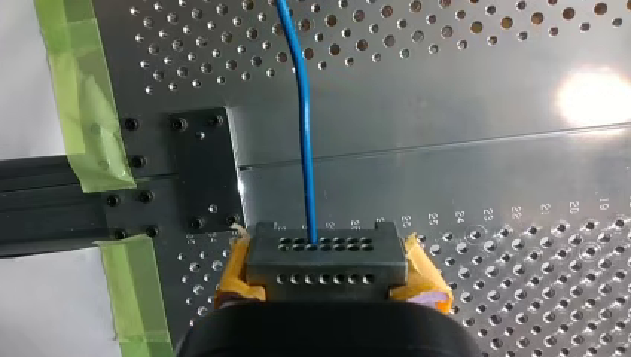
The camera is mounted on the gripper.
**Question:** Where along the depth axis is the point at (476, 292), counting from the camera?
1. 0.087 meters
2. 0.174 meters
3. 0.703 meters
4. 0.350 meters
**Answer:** 4. 0.350 meters

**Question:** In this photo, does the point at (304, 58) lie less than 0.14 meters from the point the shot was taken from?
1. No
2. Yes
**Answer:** 1. No

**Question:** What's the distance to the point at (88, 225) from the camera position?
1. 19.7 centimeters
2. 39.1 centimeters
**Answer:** 2. 39.1 centimeters

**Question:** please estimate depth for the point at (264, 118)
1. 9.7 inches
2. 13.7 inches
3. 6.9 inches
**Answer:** 2. 13.7 inches

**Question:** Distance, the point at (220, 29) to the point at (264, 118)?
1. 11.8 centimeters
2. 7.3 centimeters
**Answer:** 2. 7.3 centimeters

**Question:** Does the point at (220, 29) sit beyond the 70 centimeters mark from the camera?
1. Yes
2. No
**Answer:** 2. No

